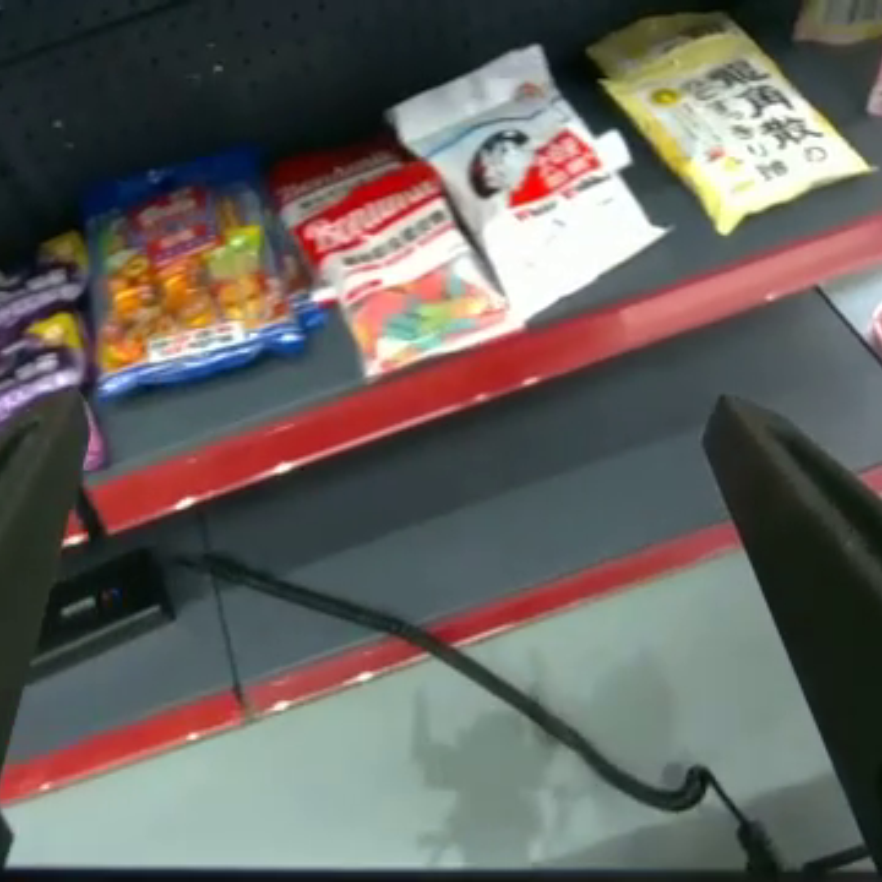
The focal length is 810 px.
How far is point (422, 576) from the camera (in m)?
0.958
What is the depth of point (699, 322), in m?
0.647
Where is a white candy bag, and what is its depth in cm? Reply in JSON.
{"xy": [535, 187], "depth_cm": 64.4}
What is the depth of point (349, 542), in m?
0.990
